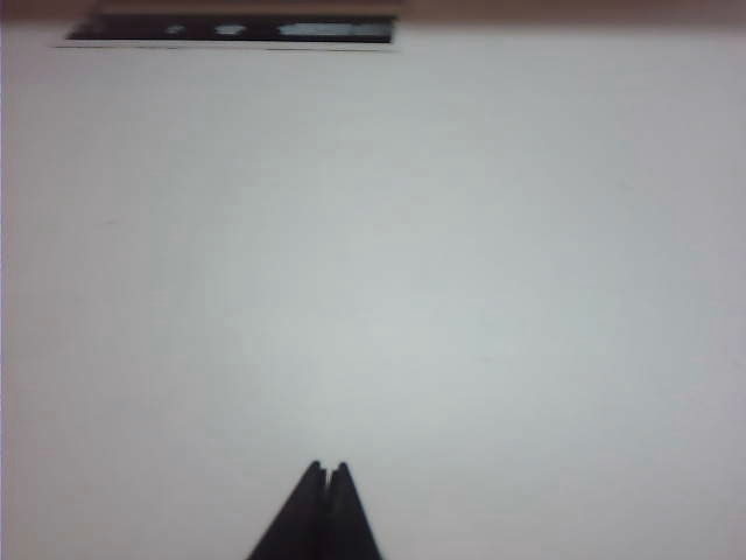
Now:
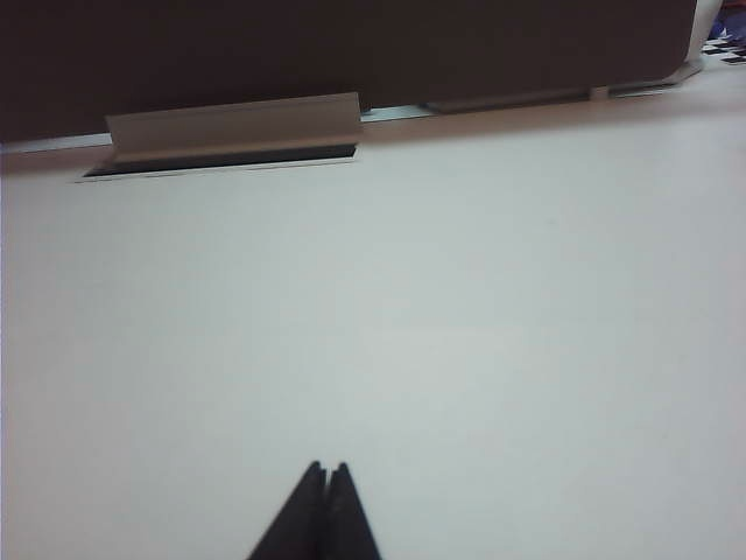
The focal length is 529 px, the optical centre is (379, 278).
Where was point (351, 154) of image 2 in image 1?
[387, 40]
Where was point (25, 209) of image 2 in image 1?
[6, 86]
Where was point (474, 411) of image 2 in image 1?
[541, 452]
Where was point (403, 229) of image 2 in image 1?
[456, 173]
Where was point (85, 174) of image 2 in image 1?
[69, 33]
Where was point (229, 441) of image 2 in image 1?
[285, 463]
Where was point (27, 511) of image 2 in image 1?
[86, 531]
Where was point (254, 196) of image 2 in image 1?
[276, 96]
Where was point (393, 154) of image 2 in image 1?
[439, 43]
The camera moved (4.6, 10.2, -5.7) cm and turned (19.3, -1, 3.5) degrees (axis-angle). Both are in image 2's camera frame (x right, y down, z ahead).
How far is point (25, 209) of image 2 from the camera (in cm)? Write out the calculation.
Same point in image 1: (6, 86)
Lens distortion: small
Corrected for the turn = (6, 86) rotated by (-19.3, 1, -3.5) degrees = (34, 294)
Parallax in y = 294 - 209 = 85 px
Pixels from centre = 294 - 278 = 16 px
Depth = (focal length · move down - pixels from centre · move ahead) / parallax = (529 · 10.2 - 16 · (-5.7)) / 85 = (5395.8 - (-91.2)) / 85 = 5487 / 85 = 64.6 cm
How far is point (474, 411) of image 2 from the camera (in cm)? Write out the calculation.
Same point in image 1: (541, 452)
Lens distortion: small
Corrected for the turn = (541, 452) rotated by (-19.3, 1, -3.5) degrees = (602, 672)
Parallax in y = 672 - 411 = 261 px
Pixels from centre = 672 - 278 = 394 px
Depth = (focal length · move down - pixels from centre · move ahead) / parallax = (529 · 10.2 - 394 · (-5.7)) / 261 = (5395.8 - (-2245.8)) / 261 = 7641.6 / 261 = 29.3 cm
